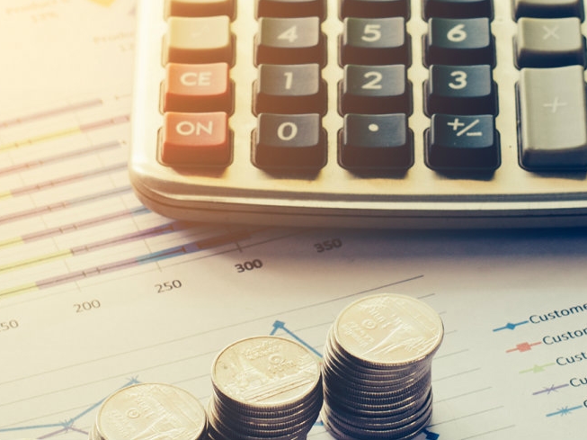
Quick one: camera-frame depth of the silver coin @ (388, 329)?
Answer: 265 mm
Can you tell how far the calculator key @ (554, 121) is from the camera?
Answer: 305 mm
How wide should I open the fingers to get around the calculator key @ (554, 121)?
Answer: 14 mm
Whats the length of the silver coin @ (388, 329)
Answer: 20 mm
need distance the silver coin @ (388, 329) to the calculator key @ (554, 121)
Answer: 72 mm
